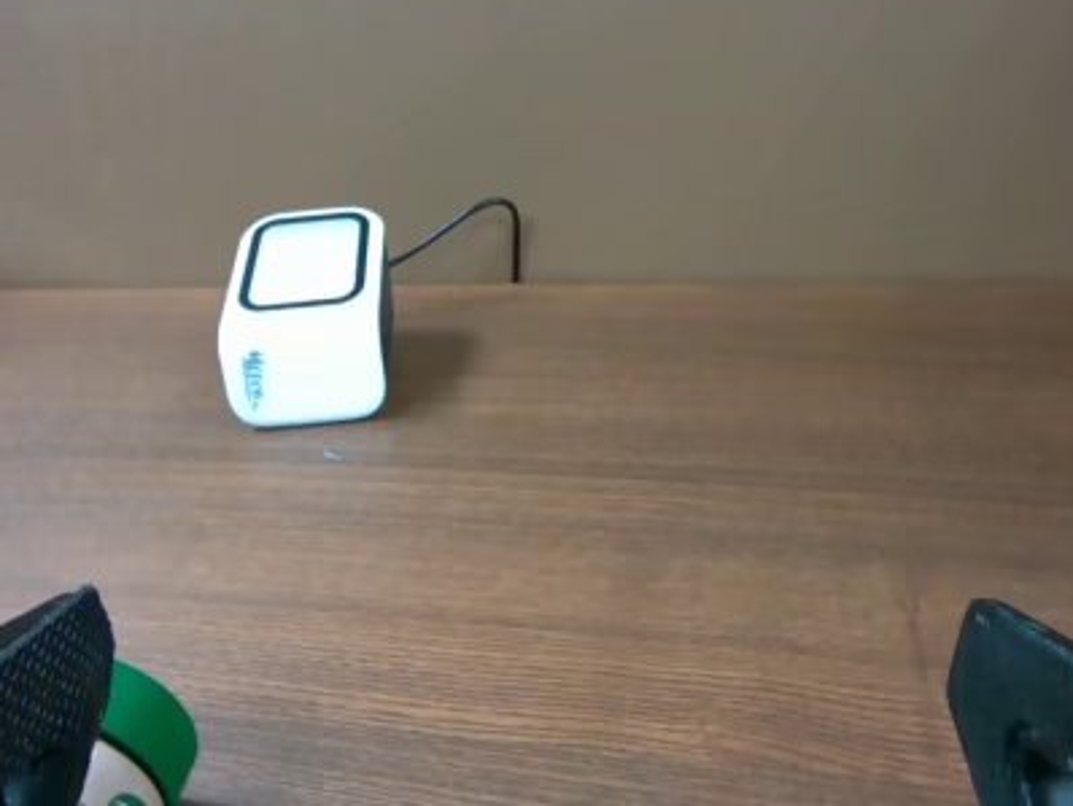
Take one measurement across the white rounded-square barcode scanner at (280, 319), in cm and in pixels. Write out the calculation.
Real size ~ 9.4 cm
Endpoints: (219, 325), (391, 310)
Size in the image = sqrt((391 - 219)**2 + (325 - 310)**2) = 173 px
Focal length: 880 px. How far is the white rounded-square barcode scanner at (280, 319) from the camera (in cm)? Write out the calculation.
Depth = focal length * real size / size in the image = 880 * 9.4 / 173 = 47.8 cm
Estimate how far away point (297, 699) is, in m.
0.32
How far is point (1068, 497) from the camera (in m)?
0.39
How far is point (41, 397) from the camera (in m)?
0.55
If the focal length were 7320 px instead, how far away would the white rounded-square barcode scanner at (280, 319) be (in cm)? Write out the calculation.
Depth = focal length * real size / size in the image = 7320 * 9.4 / 173 = 397.7 cm
